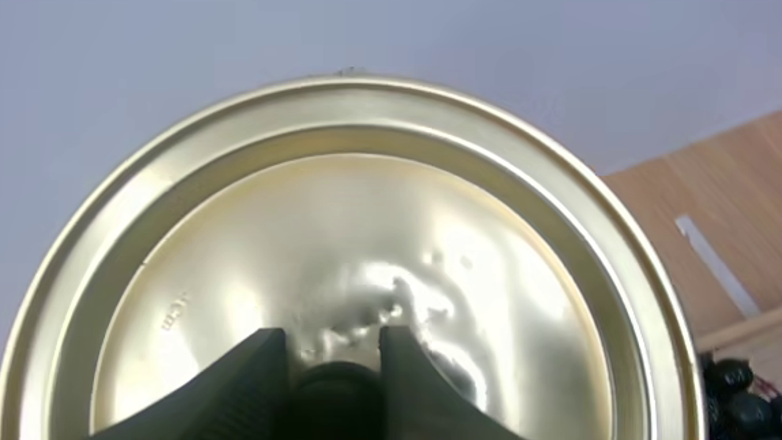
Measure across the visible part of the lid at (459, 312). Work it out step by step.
True span ~ 17.2 cm
Edge pixels: (50, 252), (691, 346)
Apparent span = sqrt((691 - 50)**2 + (346 - 252)**2) = 648 px
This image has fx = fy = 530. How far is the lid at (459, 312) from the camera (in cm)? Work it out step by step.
Depth = focal length * true span / apparent span = 530 * 17.2 / 648 = 14.1 cm
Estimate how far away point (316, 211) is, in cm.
15.3
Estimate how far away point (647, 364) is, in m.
0.136
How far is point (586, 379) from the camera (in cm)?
14.2
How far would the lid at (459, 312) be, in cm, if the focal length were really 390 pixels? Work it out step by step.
Depth = focal length * true span / apparent span = 390 * 17.2 / 648 = 10.4 cm
